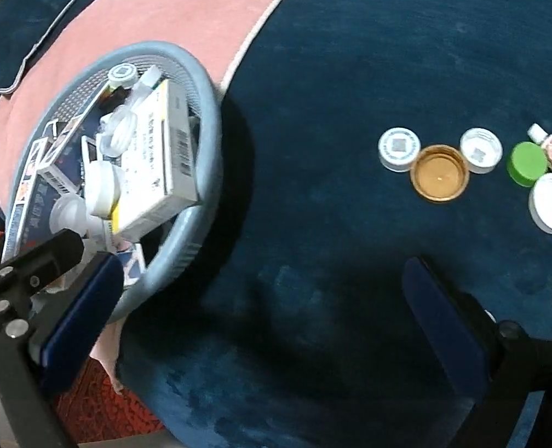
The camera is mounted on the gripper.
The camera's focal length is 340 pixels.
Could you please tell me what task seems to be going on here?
The gripper seems to be sorting small caps and boxes using a basket.

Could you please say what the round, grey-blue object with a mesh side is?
A basket

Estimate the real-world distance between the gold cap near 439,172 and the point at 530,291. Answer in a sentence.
It's about 10.4 cm.

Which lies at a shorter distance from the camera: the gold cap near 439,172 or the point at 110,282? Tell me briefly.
Closer: the point at 110,282

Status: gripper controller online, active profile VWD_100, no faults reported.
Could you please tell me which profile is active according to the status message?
VWD_100

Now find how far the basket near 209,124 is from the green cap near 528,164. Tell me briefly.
About 21.5 cm apart.

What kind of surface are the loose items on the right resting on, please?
A dark blue cloth

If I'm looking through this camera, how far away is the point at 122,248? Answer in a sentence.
I'd estimate 21.5 cm.

